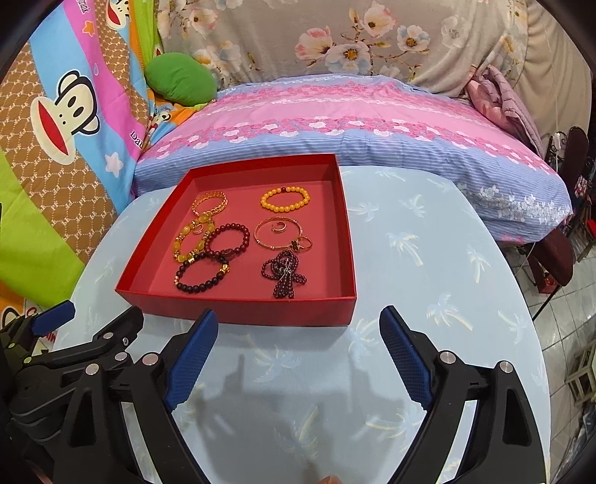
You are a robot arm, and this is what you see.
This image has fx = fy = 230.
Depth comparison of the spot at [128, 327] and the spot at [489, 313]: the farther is the spot at [489, 313].
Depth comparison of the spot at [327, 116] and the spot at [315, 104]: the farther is the spot at [315, 104].
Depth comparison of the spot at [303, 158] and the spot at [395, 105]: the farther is the spot at [395, 105].
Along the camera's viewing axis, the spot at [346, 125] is 44.0 cm out.
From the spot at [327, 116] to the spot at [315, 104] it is 13.2 cm.
